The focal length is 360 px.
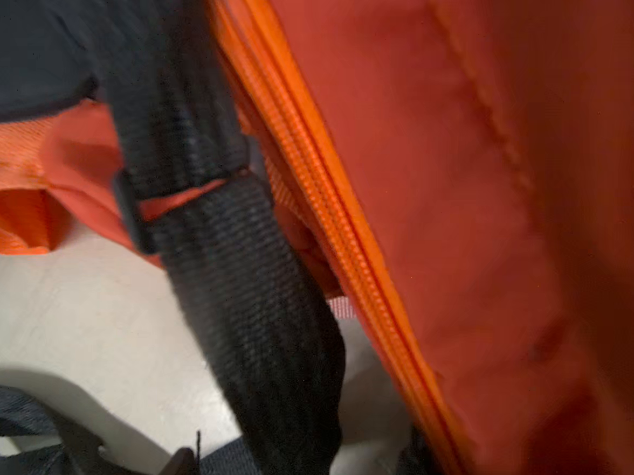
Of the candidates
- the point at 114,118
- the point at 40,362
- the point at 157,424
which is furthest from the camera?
the point at 40,362

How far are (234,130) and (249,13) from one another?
0.020 metres

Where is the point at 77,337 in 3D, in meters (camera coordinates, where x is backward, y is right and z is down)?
(-0.183, -0.128, 0.050)

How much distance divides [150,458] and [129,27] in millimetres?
167

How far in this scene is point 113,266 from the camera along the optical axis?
0.184 meters

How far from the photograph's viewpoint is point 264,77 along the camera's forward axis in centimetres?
7.0

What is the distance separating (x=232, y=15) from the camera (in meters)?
0.072

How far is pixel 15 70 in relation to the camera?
11.8 centimetres

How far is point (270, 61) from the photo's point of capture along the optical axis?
0.070 meters

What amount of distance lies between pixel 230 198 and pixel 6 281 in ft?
0.717

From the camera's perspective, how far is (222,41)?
0.074m

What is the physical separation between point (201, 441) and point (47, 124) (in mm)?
130

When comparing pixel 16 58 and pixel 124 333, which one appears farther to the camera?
pixel 124 333

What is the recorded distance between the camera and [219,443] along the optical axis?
0.495 ft

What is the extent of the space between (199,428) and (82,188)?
108mm

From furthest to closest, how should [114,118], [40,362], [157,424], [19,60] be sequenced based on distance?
[40,362]
[157,424]
[19,60]
[114,118]

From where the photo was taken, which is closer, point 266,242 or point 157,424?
point 266,242

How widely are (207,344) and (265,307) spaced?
1.3 centimetres

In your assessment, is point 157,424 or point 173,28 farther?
point 157,424

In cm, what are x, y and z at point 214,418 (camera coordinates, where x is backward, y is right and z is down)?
(-15.4, -4.6, 7.5)

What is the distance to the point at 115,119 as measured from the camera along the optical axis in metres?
0.066

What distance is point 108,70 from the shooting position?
6.6 centimetres

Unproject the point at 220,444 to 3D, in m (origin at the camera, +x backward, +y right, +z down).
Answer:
(-0.150, -0.042, 0.084)
